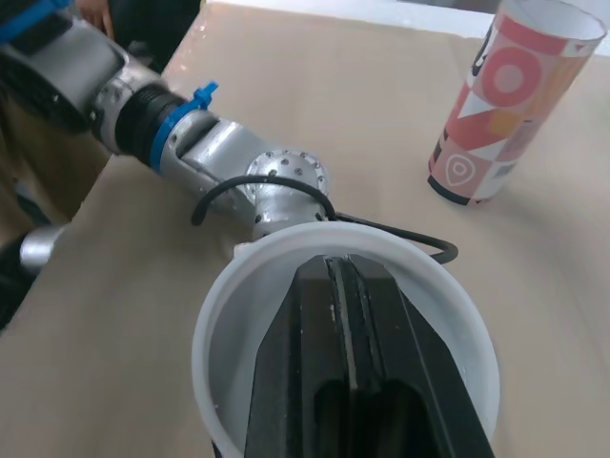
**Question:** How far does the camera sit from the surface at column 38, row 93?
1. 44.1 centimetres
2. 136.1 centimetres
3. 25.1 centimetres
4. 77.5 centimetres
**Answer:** 3

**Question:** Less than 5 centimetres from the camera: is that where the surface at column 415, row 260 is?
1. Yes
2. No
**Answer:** 2

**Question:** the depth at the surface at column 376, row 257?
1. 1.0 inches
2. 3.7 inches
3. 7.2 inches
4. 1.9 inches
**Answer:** 2

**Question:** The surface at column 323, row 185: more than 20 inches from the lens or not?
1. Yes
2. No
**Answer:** 2

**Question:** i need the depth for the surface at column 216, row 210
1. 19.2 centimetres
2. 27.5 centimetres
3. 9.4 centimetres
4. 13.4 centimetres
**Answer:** 2

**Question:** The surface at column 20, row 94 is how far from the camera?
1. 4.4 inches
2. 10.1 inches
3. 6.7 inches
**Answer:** 2

